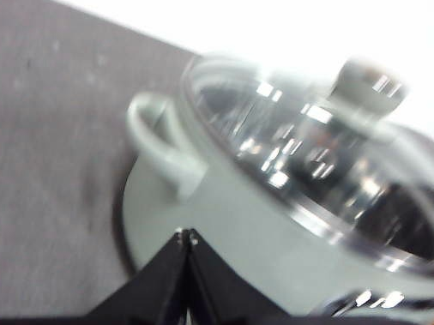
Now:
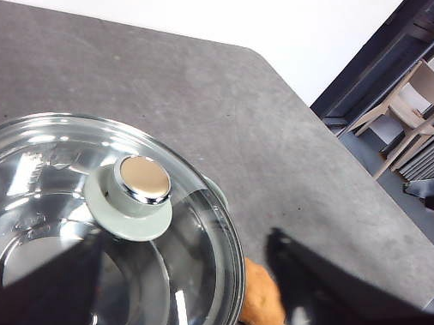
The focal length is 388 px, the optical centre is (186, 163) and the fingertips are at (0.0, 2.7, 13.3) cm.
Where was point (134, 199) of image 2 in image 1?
[369, 86]
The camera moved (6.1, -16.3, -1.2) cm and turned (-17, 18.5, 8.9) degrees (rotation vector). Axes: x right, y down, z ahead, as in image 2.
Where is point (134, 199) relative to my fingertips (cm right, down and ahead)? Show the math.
Match in image 1: (369, 86)
Lens distortion: small
Without the rotation = (369, 86) rotated by (17, -18.5, -8.9) degrees = (221, -52)
Parallax in y = -52 - 199 = -251 px
Pixels from centre = -52 - 163 = -215 px
Depth = (focal length * move down - pixels from centre * move ahead) / parallax = (388 * (-16.3) - (-215) * (-1.2)) / (-251) = (-6324.4 - 258) / (-251) = -6582.4 / (-251) = 26.2 cm
Right of the camera = (x - centre x) * depth / focal length = (134 - 186) * 26.2 / 388 = -3.5 cm
Down from the camera = (y - centre y) * depth / focal length = (199 - 163) * 26.2 / 388 = 2.4 cm
From the fingertips = (right, down, depth) - fingertips = (-3.5, 2.4, 26.2) - (0.0, 2.7, 13.3) = (-3.5, -0.3, 12.9) cm
Between the fingers? no
